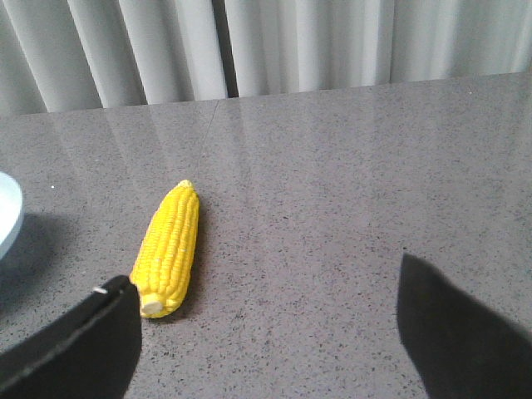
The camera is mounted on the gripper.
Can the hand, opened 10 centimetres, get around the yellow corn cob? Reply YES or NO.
YES
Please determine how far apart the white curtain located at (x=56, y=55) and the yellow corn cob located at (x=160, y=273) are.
Straight line: 57.2 centimetres.
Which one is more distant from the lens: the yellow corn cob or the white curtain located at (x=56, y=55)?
The white curtain is further.
